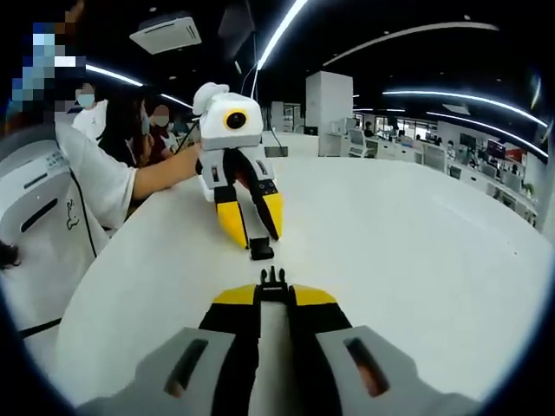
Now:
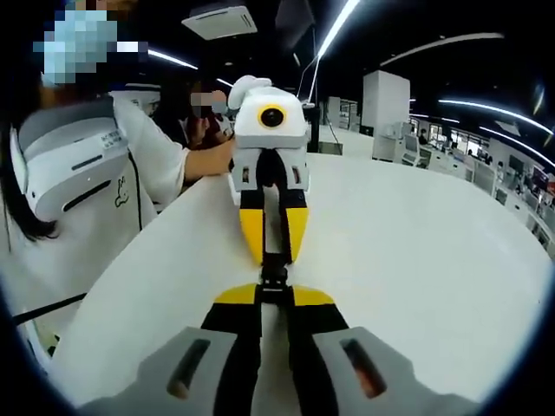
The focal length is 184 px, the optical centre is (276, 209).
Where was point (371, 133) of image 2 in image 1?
[316, 133]
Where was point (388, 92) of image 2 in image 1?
[330, 91]
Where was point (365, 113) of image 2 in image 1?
[309, 113]
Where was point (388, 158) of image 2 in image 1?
[334, 154]
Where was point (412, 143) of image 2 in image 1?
[357, 137]
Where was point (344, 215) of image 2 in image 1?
[287, 211]
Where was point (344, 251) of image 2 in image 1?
[289, 243]
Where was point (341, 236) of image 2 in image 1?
[285, 230]
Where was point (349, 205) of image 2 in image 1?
[292, 201]
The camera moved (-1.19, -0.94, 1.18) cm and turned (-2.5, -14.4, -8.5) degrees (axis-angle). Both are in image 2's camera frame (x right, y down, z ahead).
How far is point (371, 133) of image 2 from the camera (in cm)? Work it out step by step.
Match in image 1: (316, 133)
Lens distortion: too large to triangulate
Estimated depth ≈ 417.5 cm
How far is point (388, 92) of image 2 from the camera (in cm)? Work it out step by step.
Match in image 1: (330, 91)
Lens distortion: too large to triangulate
Estimated depth ≈ 342.8 cm
